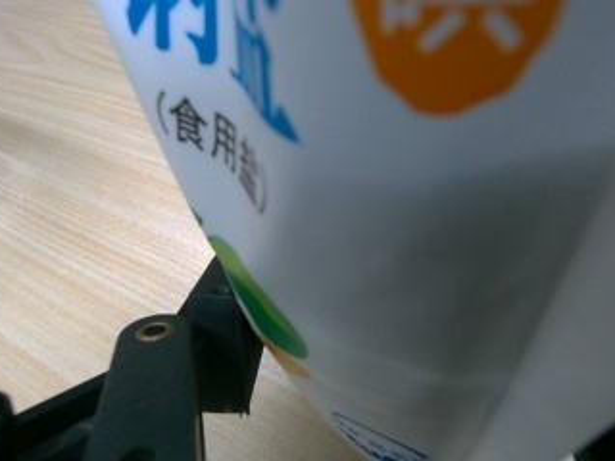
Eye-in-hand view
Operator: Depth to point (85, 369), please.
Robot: 12.8 cm
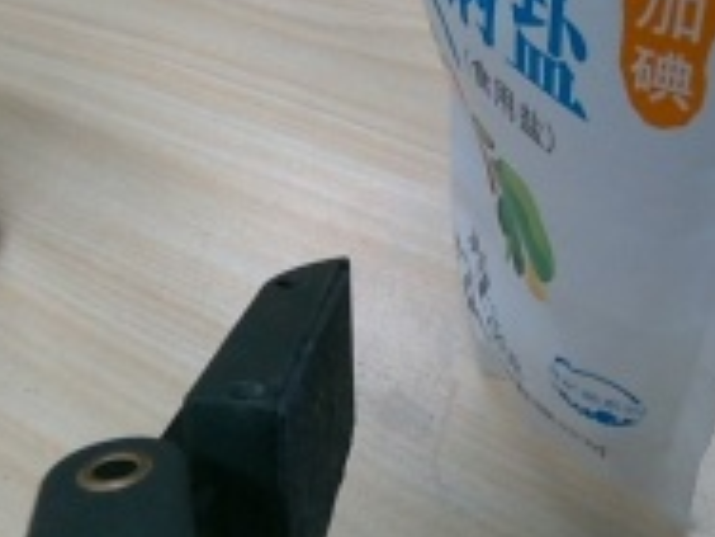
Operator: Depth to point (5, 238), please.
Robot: 23.5 cm
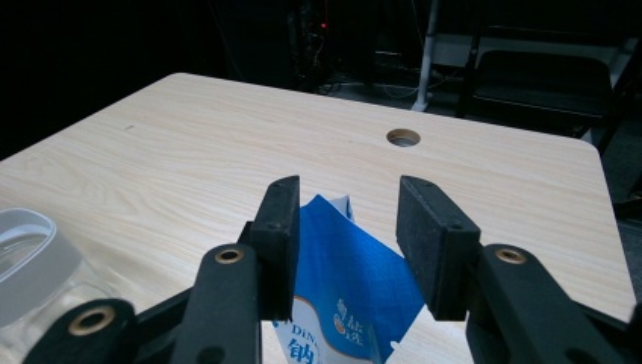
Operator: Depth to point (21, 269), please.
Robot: 21.7 cm
